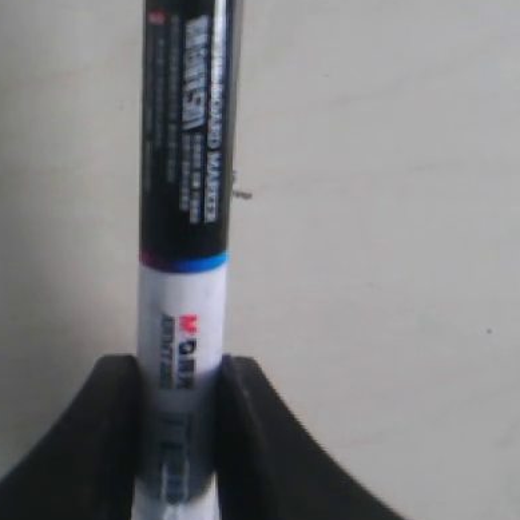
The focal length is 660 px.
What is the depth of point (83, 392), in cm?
10.0
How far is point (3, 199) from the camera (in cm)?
12.9
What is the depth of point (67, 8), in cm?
12.0
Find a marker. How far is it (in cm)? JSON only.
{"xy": [193, 12], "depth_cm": 8.7}
